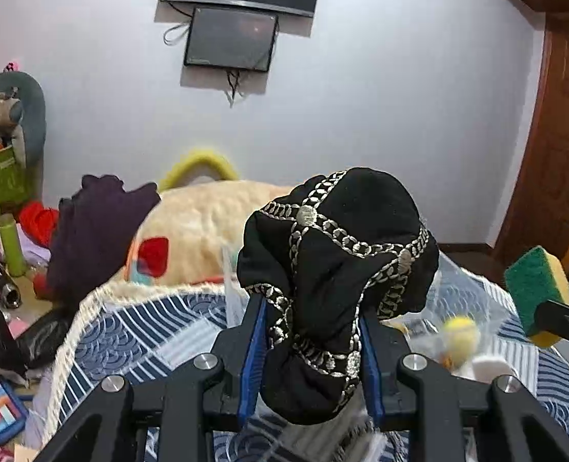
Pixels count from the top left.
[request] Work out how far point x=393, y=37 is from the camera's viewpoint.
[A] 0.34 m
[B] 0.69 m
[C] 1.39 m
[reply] C
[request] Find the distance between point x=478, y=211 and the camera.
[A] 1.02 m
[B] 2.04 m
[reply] B
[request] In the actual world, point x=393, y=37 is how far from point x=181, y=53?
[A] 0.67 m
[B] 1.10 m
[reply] B
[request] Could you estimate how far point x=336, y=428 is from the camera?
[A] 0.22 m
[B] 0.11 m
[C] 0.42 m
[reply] A
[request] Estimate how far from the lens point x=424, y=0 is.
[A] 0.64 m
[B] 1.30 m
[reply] B
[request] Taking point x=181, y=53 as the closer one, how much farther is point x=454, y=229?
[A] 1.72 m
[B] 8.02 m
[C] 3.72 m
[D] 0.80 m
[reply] D
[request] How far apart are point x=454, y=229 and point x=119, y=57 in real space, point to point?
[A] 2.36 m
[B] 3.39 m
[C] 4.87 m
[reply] A
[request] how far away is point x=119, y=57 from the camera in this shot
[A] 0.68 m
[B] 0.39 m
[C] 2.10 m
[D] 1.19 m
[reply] D
